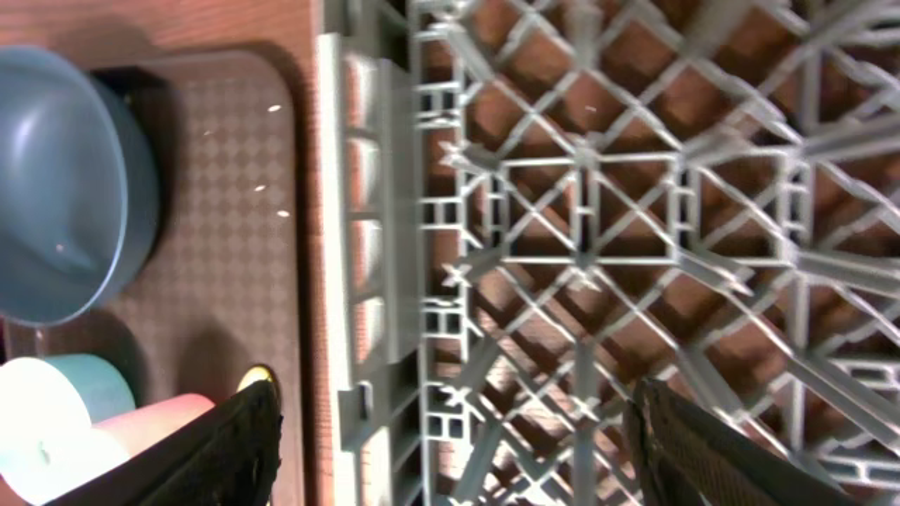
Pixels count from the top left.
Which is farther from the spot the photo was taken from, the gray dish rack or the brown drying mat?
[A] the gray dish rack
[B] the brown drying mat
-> B
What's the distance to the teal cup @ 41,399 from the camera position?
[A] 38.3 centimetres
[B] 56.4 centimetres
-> A
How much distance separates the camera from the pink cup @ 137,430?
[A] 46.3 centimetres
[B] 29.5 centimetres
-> B
